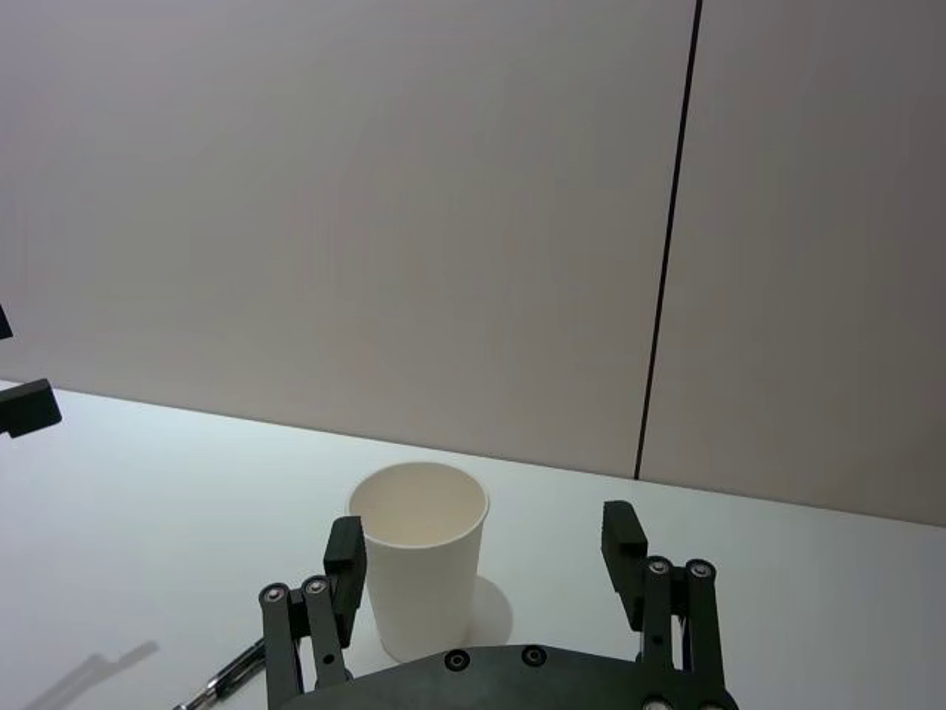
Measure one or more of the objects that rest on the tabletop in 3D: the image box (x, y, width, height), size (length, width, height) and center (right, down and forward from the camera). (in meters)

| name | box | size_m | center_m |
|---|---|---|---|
| white paper cup | [347, 463, 142, 198] | [0.081, 0.077, 0.120] | [-0.033, 0.145, 0.390] |

